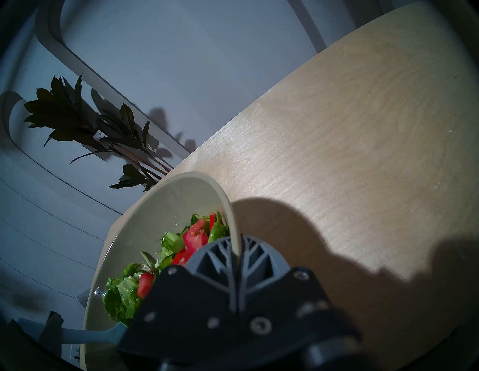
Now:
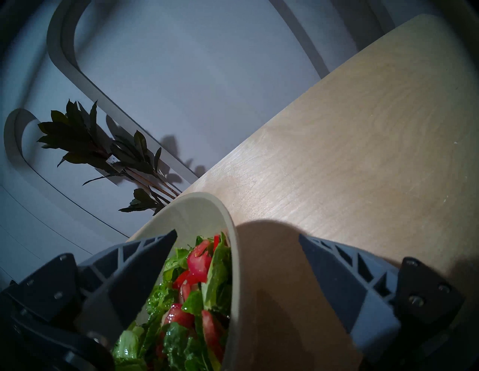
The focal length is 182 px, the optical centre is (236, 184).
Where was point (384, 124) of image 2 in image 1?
[381, 106]
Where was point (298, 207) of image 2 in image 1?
[291, 185]
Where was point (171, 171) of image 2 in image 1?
[160, 146]
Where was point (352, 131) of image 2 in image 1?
[349, 110]
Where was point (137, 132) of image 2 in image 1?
[124, 105]
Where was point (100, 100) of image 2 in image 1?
[85, 73]
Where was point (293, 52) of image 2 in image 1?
[288, 22]
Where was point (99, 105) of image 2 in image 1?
[84, 79]
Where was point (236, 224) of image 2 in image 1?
[231, 200]
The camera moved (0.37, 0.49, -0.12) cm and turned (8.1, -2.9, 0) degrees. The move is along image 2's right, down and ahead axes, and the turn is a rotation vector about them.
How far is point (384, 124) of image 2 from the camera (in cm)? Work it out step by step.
Match in image 1: (381, 106)
Lens distortion: too large to triangulate
Depth ≈ 18.1 cm
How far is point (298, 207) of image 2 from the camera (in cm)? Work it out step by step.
Match in image 1: (291, 185)
Lens distortion: small
With the camera's turn undone = (291, 185) rotated by (-8.1, 2.9, 0) degrees = (302, 211)
Shift in x = 302 − 298 = 4 px, too small to triangulate
Depth ≈ 20.0 cm
